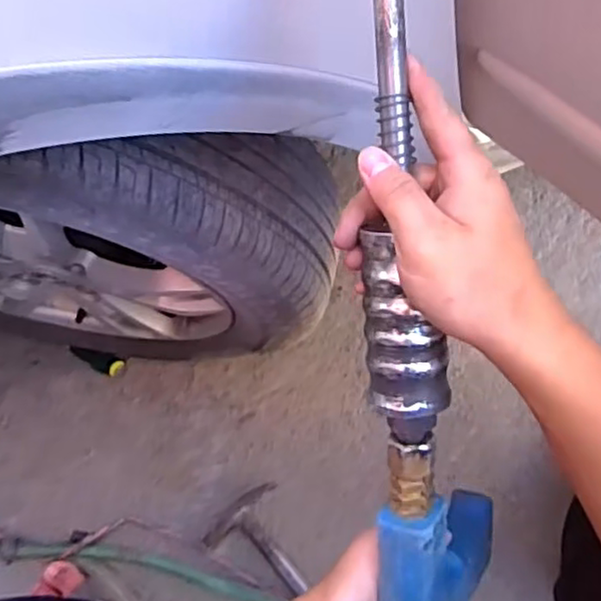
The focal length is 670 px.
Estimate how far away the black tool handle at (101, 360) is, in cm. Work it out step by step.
Opposite edges: (69, 351), (126, 362)
Actual size ≈ 8.7 cm
Apparent size = √((126 - 69)² + (362 - 351)²) = 58 px
Distance = focal length × actual size / apparent size = 670 × 8.7 / 58 = 100.5 cm
